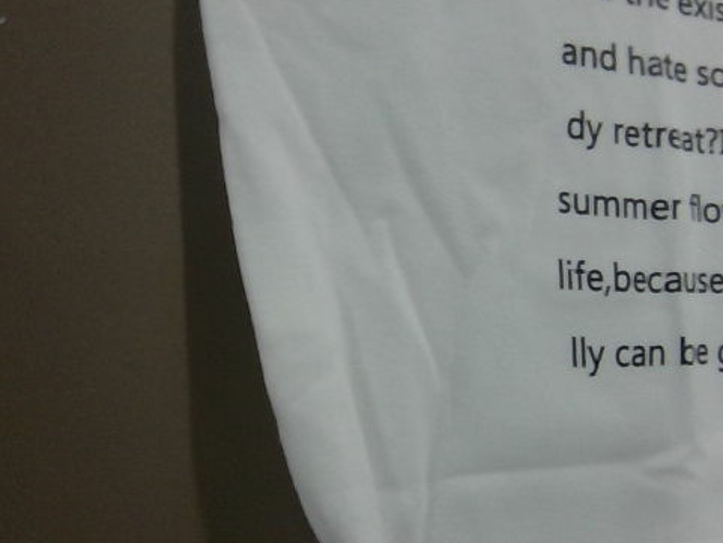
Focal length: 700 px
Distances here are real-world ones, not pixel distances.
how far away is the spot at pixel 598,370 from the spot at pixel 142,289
They're about 5.2 in apart.

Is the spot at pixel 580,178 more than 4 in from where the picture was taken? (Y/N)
Y

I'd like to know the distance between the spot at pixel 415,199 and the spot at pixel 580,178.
My estimate is 2.2 in.

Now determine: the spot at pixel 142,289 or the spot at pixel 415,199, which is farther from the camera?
That would be the spot at pixel 415,199.

